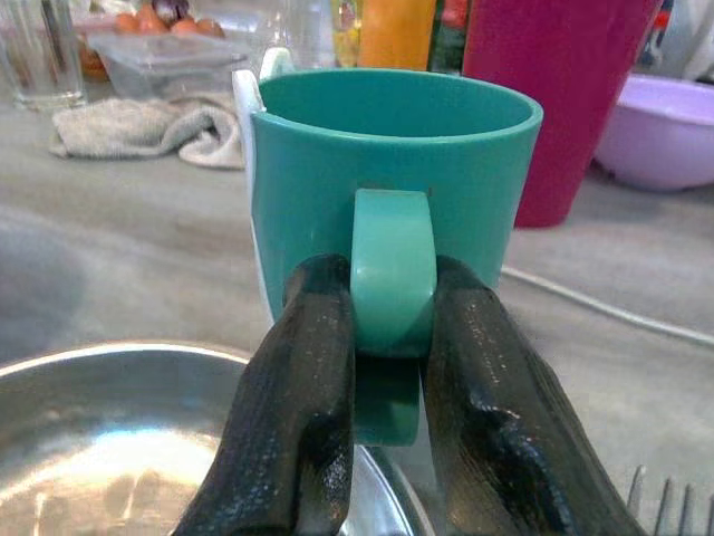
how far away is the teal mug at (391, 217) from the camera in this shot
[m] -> 0.090 m.
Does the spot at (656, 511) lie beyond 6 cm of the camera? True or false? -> True.
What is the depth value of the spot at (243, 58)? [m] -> 0.426 m.
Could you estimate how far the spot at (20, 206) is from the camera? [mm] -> 278 mm.
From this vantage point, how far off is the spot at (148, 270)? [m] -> 0.225 m.
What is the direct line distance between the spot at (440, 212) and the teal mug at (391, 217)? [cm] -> 2.0 cm.
